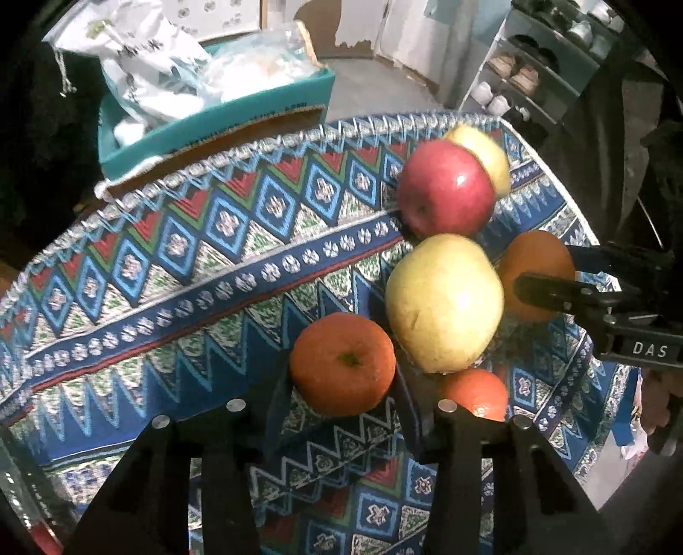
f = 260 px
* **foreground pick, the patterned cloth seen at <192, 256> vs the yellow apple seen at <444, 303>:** The yellow apple.
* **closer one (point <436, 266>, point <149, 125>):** Point <436, 266>.
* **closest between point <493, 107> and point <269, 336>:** Point <269, 336>.
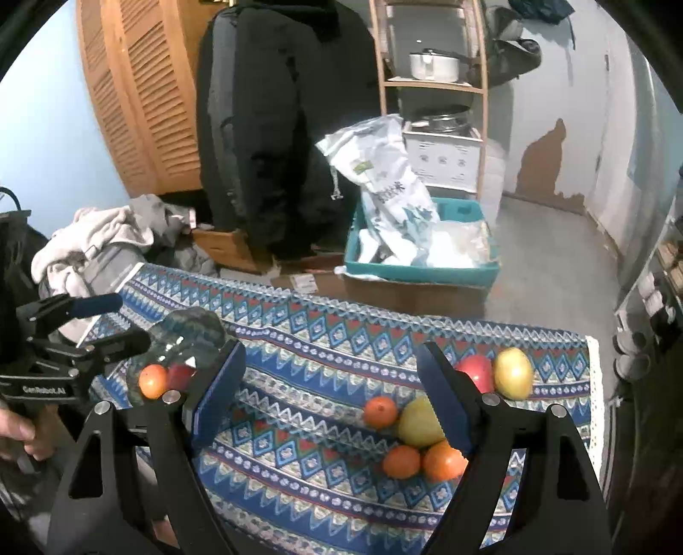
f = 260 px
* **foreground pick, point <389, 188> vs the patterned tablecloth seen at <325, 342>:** The patterned tablecloth seen at <325, 342>.
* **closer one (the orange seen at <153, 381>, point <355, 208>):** The orange seen at <153, 381>.
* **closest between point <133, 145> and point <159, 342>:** Point <159, 342>.
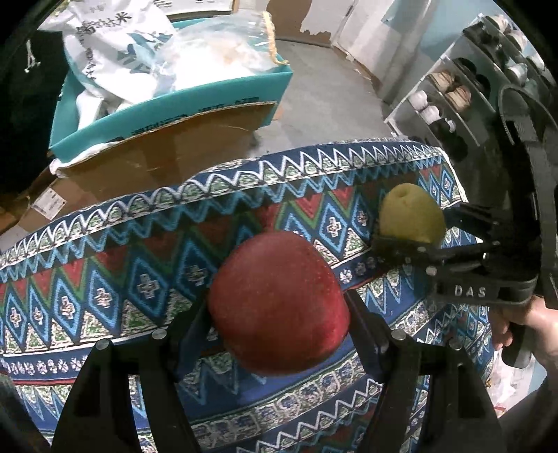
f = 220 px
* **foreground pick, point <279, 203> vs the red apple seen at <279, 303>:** The red apple seen at <279, 303>.
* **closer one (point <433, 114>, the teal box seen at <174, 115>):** The teal box seen at <174, 115>.
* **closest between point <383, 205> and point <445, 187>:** Point <383, 205>.
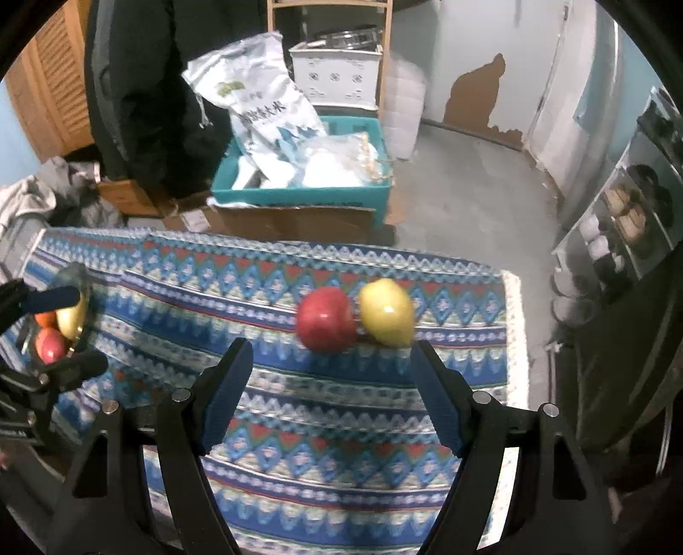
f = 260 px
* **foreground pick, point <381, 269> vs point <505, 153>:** Point <381, 269>.
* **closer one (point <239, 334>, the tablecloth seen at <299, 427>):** The tablecloth seen at <299, 427>.
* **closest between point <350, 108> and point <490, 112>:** Point <350, 108>.
